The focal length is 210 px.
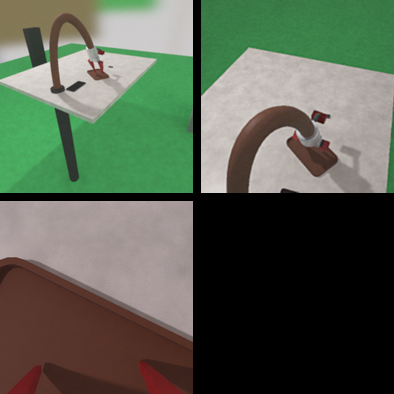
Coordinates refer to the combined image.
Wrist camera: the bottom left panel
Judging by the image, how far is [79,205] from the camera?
0.534 feet

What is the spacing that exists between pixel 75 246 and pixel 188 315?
3.80 inches

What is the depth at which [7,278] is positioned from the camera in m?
0.150

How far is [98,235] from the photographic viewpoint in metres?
0.159

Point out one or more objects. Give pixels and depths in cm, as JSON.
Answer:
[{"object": "tray", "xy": [66, 343], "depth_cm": 14.3}]

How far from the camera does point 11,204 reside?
0.533 ft

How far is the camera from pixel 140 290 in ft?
0.501

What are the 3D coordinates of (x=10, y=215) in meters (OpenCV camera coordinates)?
(-0.068, -0.065, 0.161)

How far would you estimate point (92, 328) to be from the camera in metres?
0.145

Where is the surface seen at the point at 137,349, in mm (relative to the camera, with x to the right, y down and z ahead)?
(28, 36, 143)

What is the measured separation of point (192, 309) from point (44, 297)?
106mm

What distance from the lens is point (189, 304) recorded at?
0.497ft

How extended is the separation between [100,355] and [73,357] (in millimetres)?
19

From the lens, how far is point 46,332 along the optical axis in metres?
0.144

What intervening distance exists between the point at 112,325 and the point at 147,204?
98 millimetres
